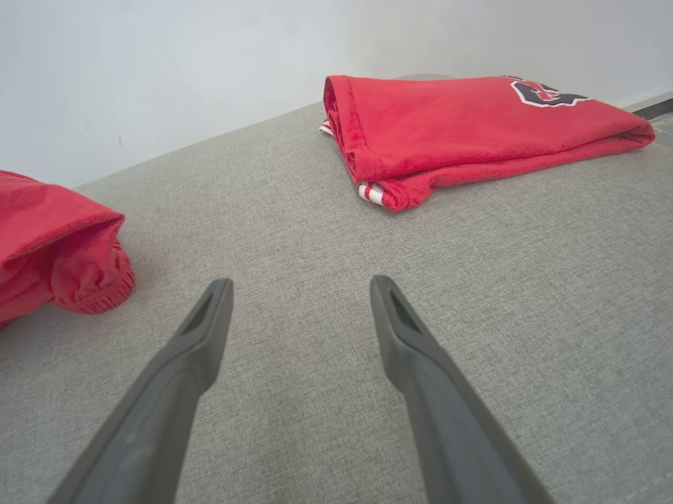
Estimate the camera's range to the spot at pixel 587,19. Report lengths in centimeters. I'd say 70.3 centimeters.
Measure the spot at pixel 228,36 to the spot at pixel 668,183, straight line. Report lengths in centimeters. 56.0 centimeters or so.
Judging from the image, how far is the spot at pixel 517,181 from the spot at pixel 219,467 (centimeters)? About 23.6 centimeters apart.
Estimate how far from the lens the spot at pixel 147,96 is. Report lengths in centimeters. It's 53.2 centimeters away.
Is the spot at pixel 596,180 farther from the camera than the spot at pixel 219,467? Yep
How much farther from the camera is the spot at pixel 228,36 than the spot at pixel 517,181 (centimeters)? 29.7 centimeters, approximately.
